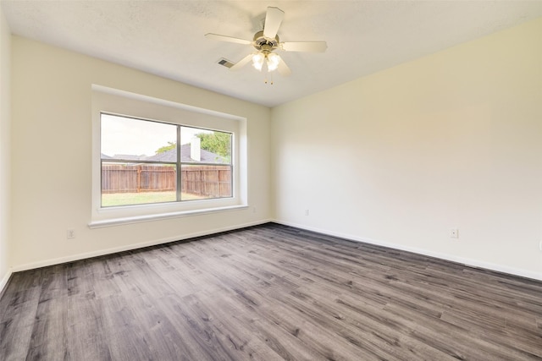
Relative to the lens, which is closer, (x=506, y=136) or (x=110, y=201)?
(x=506, y=136)

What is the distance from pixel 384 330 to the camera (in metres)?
1.63

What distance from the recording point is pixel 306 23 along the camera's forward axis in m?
2.32

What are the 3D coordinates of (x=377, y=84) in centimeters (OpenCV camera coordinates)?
(168, -151, 351)

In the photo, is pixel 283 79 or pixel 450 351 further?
pixel 283 79

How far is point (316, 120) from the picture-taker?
438 cm

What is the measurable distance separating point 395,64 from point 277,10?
232 cm

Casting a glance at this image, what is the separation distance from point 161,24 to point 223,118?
97.5 inches

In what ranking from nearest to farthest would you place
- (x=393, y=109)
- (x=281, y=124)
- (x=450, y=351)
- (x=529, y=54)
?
(x=450, y=351), (x=529, y=54), (x=393, y=109), (x=281, y=124)

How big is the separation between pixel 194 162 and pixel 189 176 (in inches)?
11.4

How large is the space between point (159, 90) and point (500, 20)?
4.40 metres

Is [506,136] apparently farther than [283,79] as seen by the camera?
No

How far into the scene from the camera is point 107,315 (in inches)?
71.3

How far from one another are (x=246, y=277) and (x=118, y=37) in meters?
3.12

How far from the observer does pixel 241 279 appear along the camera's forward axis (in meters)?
2.46

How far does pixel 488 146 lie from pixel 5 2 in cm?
521

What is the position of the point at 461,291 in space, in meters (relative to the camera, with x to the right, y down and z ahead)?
(1.86, 1.08, 2.17)

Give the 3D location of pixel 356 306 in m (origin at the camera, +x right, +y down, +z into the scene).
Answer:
(0.74, 1.10, 1.94)

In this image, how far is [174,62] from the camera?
10.3 feet

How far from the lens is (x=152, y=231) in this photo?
11.8ft

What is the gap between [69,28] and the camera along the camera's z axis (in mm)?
2420

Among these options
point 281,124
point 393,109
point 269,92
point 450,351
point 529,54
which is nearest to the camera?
point 450,351

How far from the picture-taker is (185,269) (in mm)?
2713
